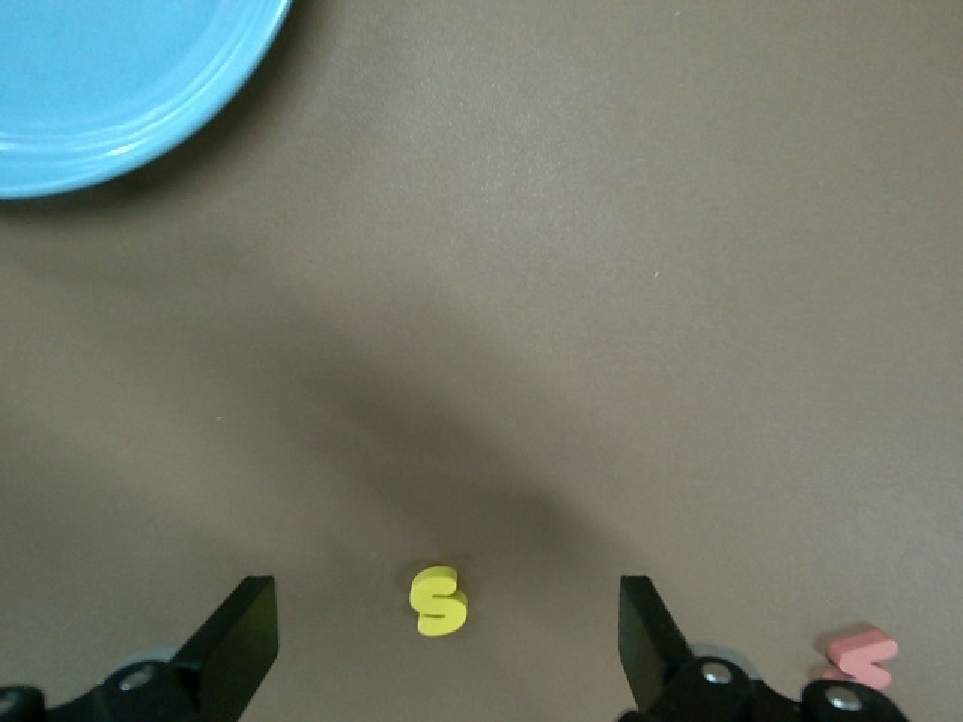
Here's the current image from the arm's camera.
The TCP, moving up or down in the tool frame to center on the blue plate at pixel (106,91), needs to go 5.8 inches up.
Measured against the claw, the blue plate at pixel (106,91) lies left.
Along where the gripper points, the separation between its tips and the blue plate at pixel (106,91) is 1.2 inches.
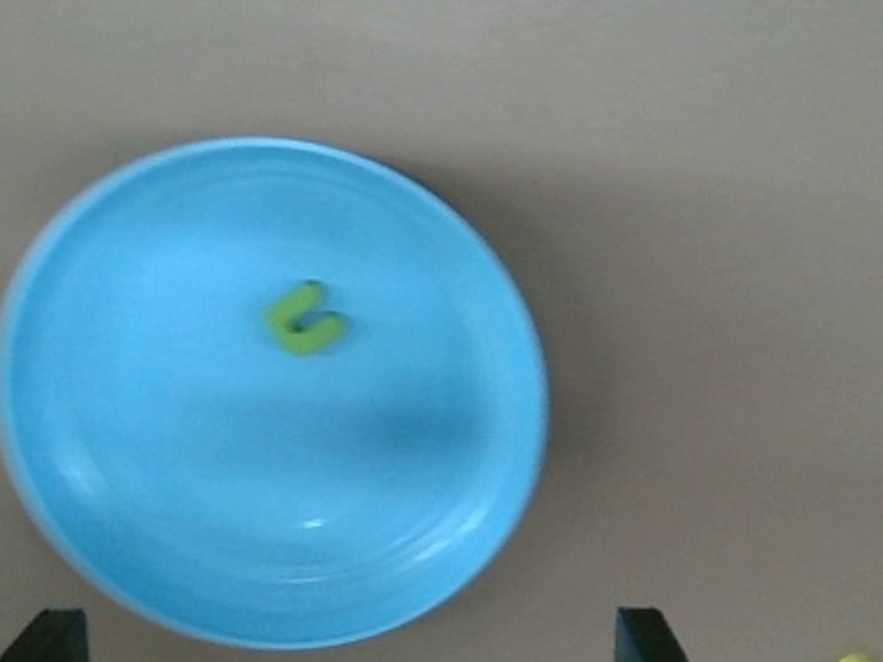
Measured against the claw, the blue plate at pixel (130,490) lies left.
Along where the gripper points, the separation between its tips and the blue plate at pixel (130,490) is 7.1 inches.
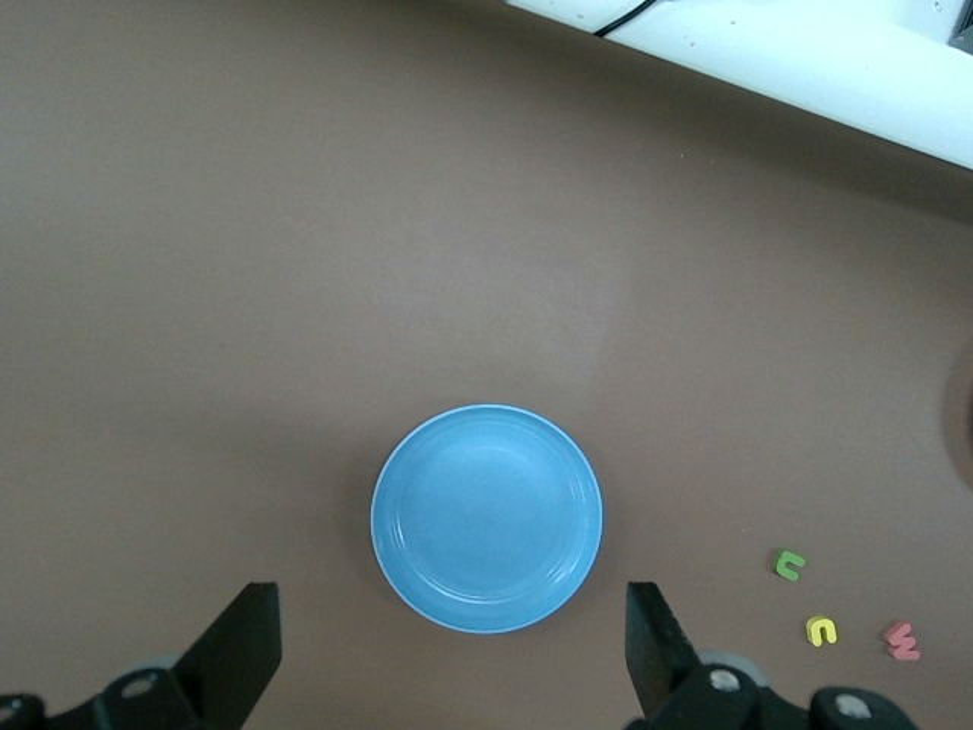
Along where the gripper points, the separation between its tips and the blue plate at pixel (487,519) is 13.8 inches.
